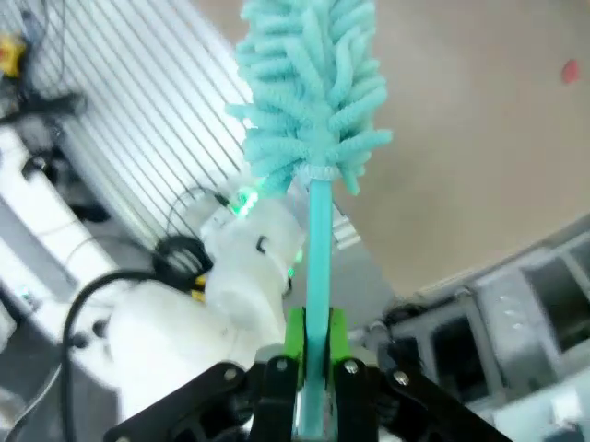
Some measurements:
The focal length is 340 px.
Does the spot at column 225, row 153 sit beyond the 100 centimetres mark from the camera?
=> no
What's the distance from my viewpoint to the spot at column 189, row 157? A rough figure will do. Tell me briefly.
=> Approximately 62 centimetres.
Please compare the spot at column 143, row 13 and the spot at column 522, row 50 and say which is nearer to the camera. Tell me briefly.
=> Should be the spot at column 522, row 50.
